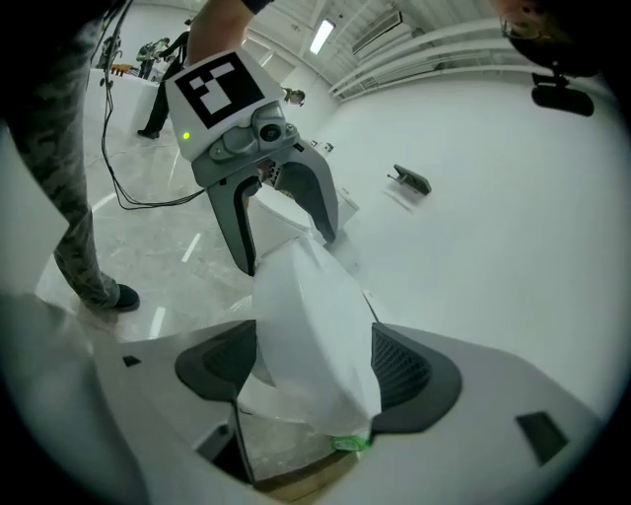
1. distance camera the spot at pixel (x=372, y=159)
Approx. 1.24 m
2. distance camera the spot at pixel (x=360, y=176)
Approx. 1.27 m
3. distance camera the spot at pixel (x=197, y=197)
Approx. 1.06 m
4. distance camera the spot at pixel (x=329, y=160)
Approx. 2.01 m
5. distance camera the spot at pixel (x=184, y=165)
Approx. 1.19 m
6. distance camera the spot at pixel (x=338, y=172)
Approx. 1.64 m
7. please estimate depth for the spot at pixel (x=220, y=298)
Approx. 0.68 m
